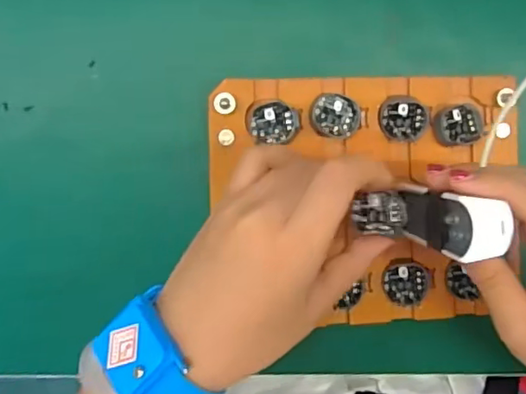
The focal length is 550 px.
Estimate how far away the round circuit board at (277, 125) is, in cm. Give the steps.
Edge pixels: (247, 123), (300, 123)
Physical size ≈ 3.1 cm
Apparent size = 300 - 247 = 53 px
Depth = focal length × physical size / apparent size = 550 × 3.1 / 53 = 32.2 cm
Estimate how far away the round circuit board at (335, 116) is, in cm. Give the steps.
Edge pixels: (309, 116), (361, 116)
Physical size ≈ 3.1 cm
Apparent size = 361 - 309 = 52 px
Depth = focal length × physical size / apparent size = 550 × 3.1 / 52 = 32.8 cm
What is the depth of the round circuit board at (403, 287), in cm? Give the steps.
Edge pixels: (382, 284), (429, 284)
Physical size ≈ 2.9 cm
Apparent size = 429 - 382 = 47 px
Depth = focal length × physical size / apparent size = 550 × 2.9 / 47 = 33.9 cm
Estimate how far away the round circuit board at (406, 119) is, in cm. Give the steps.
Edge pixels: (378, 119), (429, 119)
Physical size ≈ 3.1 cm
Apparent size = 429 - 378 = 51 px
Depth = focal length × physical size / apparent size = 550 × 3.1 / 51 = 33.4 cm
